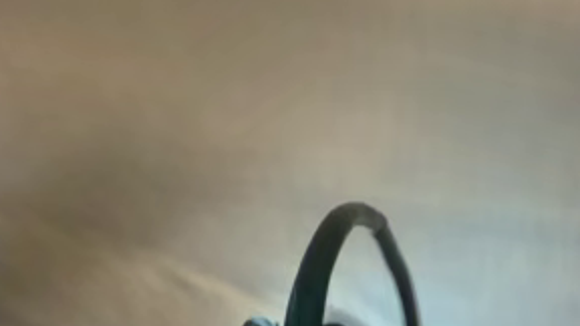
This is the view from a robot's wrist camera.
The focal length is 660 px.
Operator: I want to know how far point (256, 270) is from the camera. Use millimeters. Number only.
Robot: 500
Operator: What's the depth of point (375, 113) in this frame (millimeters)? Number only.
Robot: 533
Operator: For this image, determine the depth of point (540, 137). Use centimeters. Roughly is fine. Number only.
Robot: 51
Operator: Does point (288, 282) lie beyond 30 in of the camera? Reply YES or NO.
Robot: NO
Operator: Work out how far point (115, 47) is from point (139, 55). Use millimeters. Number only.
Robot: 26
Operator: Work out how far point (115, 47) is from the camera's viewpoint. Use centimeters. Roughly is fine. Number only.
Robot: 59
